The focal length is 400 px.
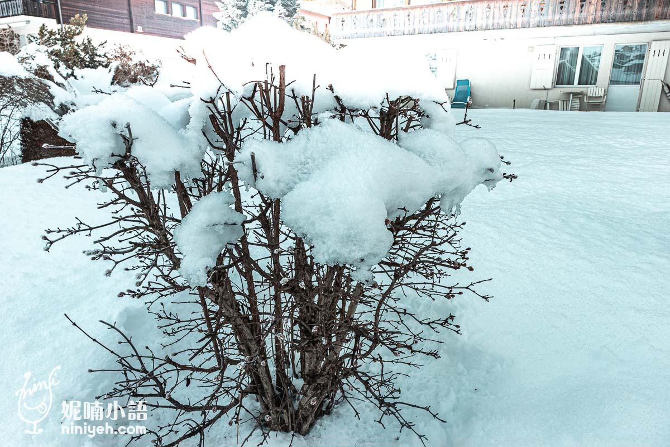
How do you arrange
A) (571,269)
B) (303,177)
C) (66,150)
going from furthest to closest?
(66,150) > (571,269) > (303,177)

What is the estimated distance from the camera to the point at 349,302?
2625 mm

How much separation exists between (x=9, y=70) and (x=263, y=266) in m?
5.32

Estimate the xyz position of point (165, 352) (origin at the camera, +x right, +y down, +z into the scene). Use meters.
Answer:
(-1.36, 1.04, 3.18)

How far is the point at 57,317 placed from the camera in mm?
3162

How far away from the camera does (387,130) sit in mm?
1968

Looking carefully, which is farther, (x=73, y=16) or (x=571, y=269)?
(x=73, y=16)

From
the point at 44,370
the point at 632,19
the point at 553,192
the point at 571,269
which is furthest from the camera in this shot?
the point at 632,19

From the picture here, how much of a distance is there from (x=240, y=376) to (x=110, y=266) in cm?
245

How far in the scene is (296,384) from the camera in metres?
2.49

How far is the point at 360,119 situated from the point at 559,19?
661cm

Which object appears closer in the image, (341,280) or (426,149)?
(426,149)

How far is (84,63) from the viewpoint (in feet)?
33.9

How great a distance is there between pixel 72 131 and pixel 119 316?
2.05m

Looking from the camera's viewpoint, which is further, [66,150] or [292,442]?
[66,150]

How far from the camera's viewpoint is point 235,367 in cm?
315

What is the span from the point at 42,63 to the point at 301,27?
38.6 feet

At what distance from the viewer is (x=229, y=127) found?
6.61 feet

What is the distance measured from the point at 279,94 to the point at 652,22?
41.6 feet

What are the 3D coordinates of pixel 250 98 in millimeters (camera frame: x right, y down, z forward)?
(-365, -541, 1709)

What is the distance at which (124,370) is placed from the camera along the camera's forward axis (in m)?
2.13

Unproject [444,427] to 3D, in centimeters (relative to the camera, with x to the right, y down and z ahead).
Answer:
(71, 133, 258)

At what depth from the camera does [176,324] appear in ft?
11.4
